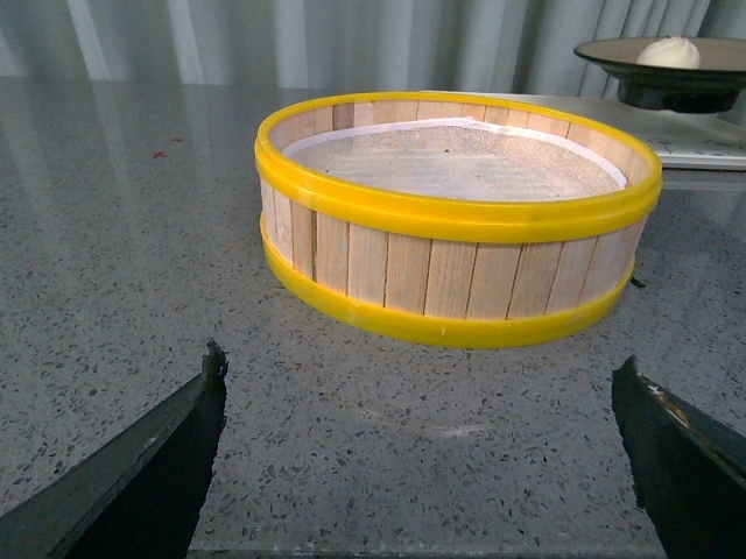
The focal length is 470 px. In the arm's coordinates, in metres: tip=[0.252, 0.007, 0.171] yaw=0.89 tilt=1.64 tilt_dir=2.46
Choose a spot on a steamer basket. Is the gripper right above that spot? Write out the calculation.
Steamer basket: pixel (400, 264)
Spot straight below the gripper: (399, 554)
Error right in the picture ≈ 0.003 m
Error up in the picture ≈ 0.090 m
Picture right, in the arm's axes = (cos(yaw), sin(yaw)) = (cos(0.89), sin(0.89)) = (0.629, 0.777)
Picture up, in the arm's axes = (-sin(yaw), cos(yaw)) = (-0.777, 0.629)
Move = error right × picture right + error up × picture up = 0.003 × (0.629, 0.777) + 0.090 × (-0.777, 0.629) = (-0.068, 0.059) m
New position = tip + move = (0.252, 0.007) + (-0.068, 0.059) = (0.184, 0.066) m
Distance to move = √((-0.068)² + 0.059²) = 0.090 m
Lined up (within 0.02 m)? 0.090 ≥ 0.02, so no
